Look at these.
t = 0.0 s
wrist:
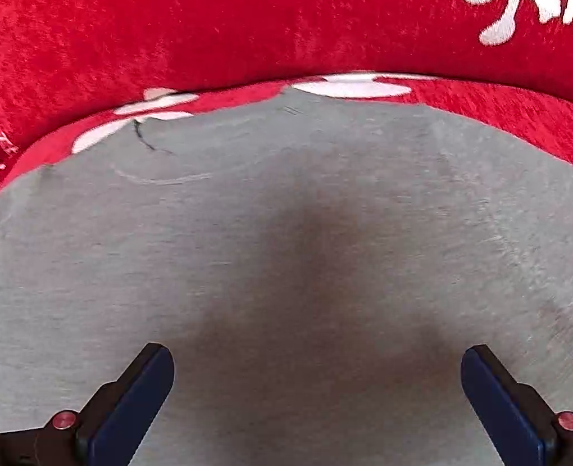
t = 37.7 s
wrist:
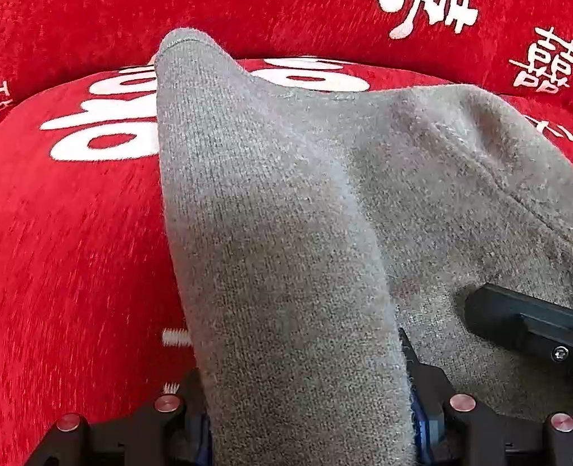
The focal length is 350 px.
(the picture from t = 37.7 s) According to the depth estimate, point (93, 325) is 6 inches from the camera.
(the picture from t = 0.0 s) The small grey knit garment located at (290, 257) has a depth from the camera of 7 inches.
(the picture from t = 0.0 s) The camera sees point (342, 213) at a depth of 7 inches.
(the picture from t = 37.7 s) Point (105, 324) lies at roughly 6 inches from the camera.
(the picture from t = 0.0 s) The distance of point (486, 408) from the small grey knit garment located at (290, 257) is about 5 inches.
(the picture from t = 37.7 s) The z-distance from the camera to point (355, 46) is 16 inches.
